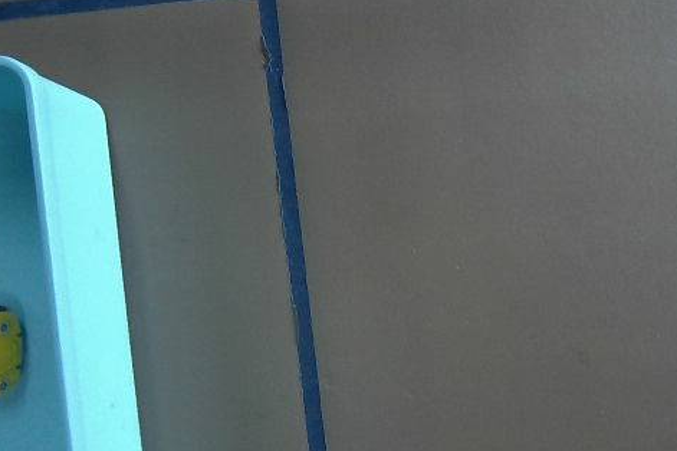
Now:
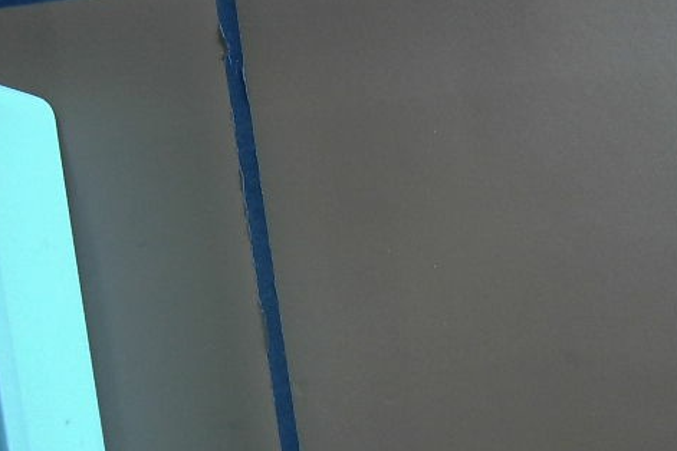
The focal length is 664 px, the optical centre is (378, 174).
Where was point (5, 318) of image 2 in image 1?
[62, 302]
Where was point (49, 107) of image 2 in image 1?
[100, 107]
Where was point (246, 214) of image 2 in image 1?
[281, 214]
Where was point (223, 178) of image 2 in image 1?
[261, 179]
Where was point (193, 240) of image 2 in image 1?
[231, 237]
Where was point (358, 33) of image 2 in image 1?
[391, 47]
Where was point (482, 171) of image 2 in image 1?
[503, 178]
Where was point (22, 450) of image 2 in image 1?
[75, 427]
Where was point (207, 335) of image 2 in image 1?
[241, 327]
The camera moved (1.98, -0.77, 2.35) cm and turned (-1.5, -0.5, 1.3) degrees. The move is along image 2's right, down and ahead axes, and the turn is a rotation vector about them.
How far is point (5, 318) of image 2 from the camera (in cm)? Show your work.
Same point in image 1: (62, 302)
Lens distortion: small
With the camera's turn undone = (62, 302) rotated by (1.5, 0.5, -1.3) degrees = (73, 291)
Parallax in x = 73 - 5 = 68 px
Pixels from centre = 73 - 378 = -305 px
Depth = (focal length · move right - pixels from centre · move ahead) / parallax = (664 · 1.98 - (-305) · 2.35) / 68 = (1314.72 - (-716.75)) / 68 = 2031.47 / 68 = 29.9 cm
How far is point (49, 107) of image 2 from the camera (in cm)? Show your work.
Same point in image 1: (100, 107)
Lens distortion: small
With the camera's turn undone = (100, 107) rotated by (1.5, 0.5, -1.3) degrees = (104, 96)
Parallax in x = 104 - 49 = 55 px
Pixels from centre = 104 - 378 = -274 px
Depth = (focal length · move right - pixels from centre · move ahead) / parallax = (664 · 1.98 - (-274) · 2.35) / 55 = (1314.72 - (-643.9)) / 55 = 1958.62 / 55 = 35.6 cm
